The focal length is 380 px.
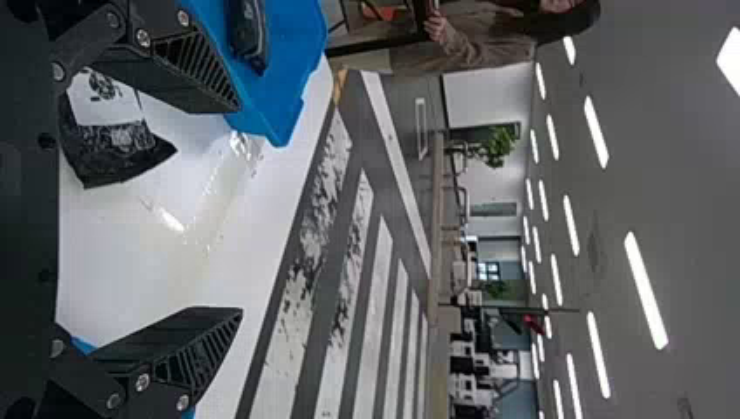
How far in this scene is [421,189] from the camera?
21.299 ft

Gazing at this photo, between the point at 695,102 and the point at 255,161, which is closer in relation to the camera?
the point at 255,161

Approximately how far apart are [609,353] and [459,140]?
5607 mm

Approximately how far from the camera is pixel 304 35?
690 millimetres

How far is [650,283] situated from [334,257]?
3.40m

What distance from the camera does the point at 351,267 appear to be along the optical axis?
10.214ft

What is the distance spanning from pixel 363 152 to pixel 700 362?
3335mm

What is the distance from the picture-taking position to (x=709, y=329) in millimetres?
2952

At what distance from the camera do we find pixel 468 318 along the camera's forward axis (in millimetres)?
8929

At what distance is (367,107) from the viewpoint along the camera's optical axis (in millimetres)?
3754

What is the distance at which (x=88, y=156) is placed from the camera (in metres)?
0.32

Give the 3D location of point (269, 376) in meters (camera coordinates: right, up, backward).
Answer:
(-0.535, -0.849, -1.899)

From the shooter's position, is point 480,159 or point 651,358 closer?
point 651,358

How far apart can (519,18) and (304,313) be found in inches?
75.52

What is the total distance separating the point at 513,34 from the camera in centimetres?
164.9

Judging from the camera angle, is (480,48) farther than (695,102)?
No

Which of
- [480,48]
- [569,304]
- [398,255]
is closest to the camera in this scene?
[480,48]

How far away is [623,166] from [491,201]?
16.661 feet

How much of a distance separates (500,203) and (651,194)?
18.764 feet

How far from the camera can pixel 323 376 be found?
2.51m

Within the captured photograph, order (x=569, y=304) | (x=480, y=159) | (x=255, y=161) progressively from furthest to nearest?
(x=480, y=159)
(x=569, y=304)
(x=255, y=161)

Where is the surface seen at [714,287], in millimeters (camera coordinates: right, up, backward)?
(2592, -609, -2879)

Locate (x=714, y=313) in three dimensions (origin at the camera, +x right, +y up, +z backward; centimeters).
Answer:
(259.5, -81.0, -288.4)
